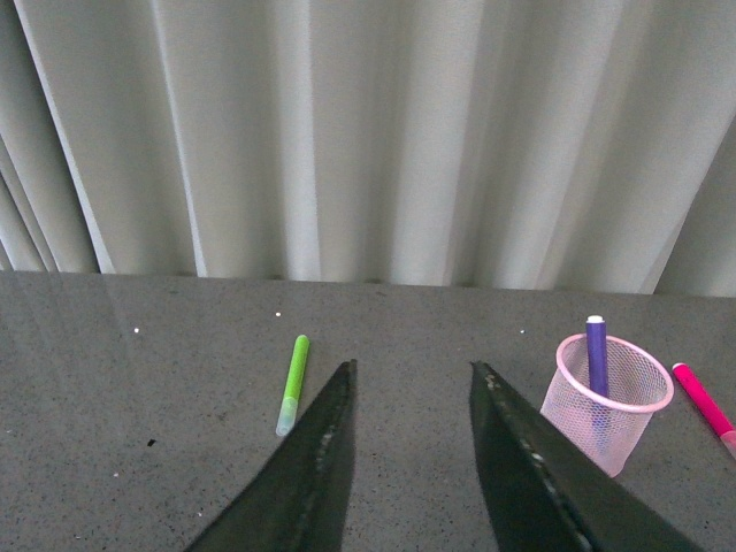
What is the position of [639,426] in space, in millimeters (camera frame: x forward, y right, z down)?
(360, 215, 114)

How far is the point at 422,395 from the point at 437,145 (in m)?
0.289

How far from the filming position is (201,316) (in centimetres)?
57.2

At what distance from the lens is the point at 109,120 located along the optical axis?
540 millimetres

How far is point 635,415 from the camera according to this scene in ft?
1.137

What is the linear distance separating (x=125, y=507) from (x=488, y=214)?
536mm

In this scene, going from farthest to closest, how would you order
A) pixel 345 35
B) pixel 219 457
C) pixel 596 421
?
pixel 345 35, pixel 219 457, pixel 596 421

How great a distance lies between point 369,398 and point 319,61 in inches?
14.07

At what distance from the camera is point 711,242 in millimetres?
648

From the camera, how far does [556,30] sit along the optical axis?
0.495m

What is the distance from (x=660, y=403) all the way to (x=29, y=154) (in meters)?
0.704

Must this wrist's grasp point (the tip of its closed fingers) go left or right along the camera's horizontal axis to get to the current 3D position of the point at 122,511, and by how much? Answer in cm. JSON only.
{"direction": "left", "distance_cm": 19.8}

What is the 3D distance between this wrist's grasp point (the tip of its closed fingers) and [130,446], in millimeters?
391

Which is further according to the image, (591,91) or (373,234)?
(373,234)

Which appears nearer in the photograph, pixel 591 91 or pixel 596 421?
pixel 596 421

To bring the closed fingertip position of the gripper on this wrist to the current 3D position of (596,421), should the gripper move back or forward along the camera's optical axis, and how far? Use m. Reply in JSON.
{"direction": "forward", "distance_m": 0.257}

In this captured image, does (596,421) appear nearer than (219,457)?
Yes

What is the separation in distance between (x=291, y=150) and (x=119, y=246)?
0.278 metres

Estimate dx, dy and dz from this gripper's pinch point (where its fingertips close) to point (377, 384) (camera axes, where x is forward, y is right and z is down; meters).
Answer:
(0.383, 0.002, 0.086)

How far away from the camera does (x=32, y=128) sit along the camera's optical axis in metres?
0.534

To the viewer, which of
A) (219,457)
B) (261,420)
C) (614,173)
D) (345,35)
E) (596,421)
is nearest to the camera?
(596,421)

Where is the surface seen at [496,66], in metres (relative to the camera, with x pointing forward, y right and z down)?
(0.522, 0.147, -0.248)

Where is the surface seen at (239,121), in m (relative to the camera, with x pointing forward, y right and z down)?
(0.555, -0.156, -0.196)

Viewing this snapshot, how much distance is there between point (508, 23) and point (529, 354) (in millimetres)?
374

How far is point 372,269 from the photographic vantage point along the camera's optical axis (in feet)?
2.233

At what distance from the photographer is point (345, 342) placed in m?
0.545

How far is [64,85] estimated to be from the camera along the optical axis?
495 mm
